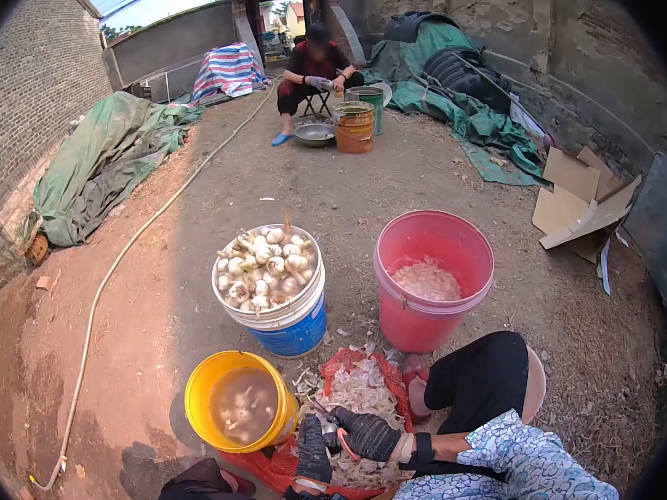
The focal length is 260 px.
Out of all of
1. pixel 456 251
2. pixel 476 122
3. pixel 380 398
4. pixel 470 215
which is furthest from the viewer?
pixel 476 122

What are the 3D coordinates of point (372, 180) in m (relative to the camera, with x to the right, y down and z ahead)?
(0.236, -0.420, 1.515)

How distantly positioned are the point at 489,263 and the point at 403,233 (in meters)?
0.26

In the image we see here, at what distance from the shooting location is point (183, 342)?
87.5 cm

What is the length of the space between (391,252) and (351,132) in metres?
1.22

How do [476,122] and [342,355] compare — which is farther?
[476,122]

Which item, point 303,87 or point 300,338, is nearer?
point 300,338

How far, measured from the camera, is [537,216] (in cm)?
113.5

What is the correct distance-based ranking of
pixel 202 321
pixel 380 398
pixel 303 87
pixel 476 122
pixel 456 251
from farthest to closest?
pixel 303 87 → pixel 476 122 → pixel 202 321 → pixel 456 251 → pixel 380 398

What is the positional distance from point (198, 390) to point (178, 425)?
35.9 cm

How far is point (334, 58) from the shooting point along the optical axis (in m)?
1.82

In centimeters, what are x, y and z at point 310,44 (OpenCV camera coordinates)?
(-16.1, -165.0, 156.2)

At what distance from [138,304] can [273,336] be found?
3.003 feet

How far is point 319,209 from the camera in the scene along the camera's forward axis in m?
1.35

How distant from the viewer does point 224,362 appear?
576mm

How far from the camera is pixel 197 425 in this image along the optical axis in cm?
45.9

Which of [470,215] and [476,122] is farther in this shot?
[476,122]

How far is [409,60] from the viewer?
259.3 cm

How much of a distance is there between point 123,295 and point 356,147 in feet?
5.84

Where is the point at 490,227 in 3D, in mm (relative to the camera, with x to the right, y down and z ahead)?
(815, -119, 1149)

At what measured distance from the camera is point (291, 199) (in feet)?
4.68

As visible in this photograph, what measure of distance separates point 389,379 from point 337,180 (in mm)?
1186

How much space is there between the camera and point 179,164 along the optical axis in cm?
205.5
